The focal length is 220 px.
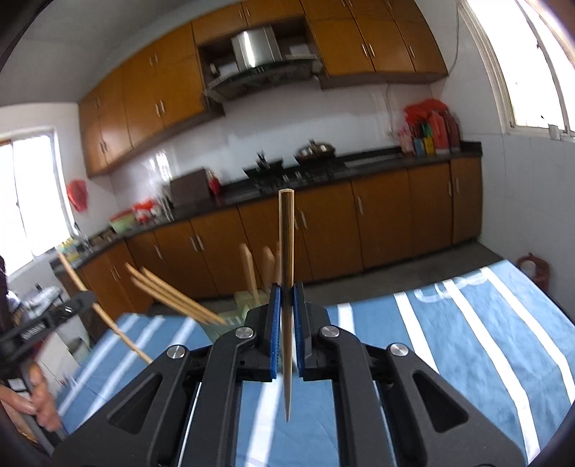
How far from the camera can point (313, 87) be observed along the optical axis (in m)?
1.64

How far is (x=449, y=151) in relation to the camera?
136.2 centimetres

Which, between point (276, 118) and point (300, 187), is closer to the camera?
point (300, 187)

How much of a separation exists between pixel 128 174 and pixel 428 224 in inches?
117.14

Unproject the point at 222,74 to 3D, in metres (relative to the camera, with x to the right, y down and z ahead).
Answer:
(-0.596, -1.466, 1.594)

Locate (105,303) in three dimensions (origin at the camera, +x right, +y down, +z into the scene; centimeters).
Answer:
(-141.4, 54.2, 122.4)

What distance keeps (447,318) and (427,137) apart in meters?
1.76

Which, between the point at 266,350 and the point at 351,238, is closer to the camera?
the point at 266,350

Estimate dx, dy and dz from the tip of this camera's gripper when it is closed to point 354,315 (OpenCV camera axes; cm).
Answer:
(14.2, 13.7, 30.6)

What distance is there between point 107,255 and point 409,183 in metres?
2.36

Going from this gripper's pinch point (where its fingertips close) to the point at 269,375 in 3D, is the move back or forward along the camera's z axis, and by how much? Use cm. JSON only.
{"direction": "back", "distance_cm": 6.4}

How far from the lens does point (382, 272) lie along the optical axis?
5.114ft

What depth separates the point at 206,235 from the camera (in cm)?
153.4

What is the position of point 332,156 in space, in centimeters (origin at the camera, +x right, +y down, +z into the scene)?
(33.3, -56.8, 153.8)

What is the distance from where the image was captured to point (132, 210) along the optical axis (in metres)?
1.98

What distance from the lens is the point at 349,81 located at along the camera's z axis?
1445mm

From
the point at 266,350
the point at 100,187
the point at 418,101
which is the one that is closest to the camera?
the point at 266,350

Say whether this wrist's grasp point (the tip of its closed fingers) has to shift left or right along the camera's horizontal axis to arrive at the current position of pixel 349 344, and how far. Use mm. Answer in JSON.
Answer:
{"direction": "right", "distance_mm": 21}

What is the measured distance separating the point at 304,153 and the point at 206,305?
1.44 m

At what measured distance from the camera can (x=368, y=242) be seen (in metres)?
1.49

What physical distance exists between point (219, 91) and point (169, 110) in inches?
17.63

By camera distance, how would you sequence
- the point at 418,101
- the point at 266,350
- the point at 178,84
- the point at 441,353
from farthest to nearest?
1. the point at 418,101
2. the point at 178,84
3. the point at 441,353
4. the point at 266,350

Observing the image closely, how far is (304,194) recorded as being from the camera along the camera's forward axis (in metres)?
1.40

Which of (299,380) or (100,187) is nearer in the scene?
(299,380)

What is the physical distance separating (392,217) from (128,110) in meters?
2.38

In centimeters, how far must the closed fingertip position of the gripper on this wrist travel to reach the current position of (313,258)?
144.7

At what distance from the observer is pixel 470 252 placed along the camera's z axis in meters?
1.36
